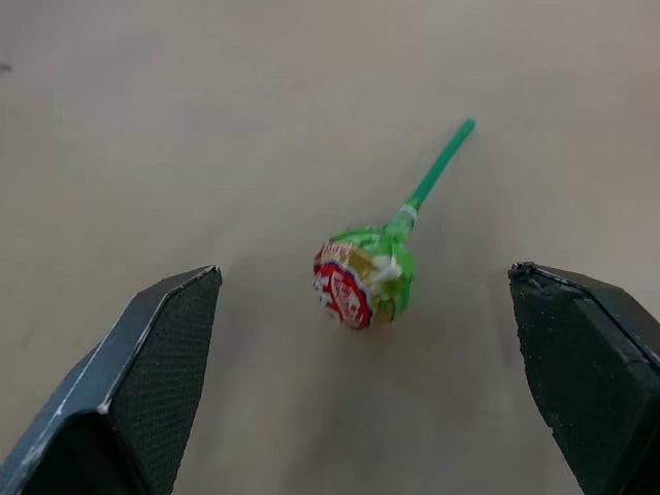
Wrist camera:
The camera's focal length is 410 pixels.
> How far into the scene is the spot at pixel [390, 294], counting from the camera? Round it.
9 centimetres
> How far into the scene is the spot at pixel [242, 347], counting from the camera? Round it.
10 centimetres
> How far into the scene is the spot at pixel [331, 233], counting from the camera? Round it.
12 centimetres
> How far into the scene is the spot at pixel [369, 222], counting from the camera? Round it.
12 centimetres
> How far into the scene is the green lollipop seen at [372, 270], counting from the camera? Round it.
9 centimetres
> How far into the scene is the spot at pixel [259, 474], counting from the camera? Round it.
9 centimetres
> For this image, determine the depth of the spot at pixel [451, 328]. Round it.
10 centimetres
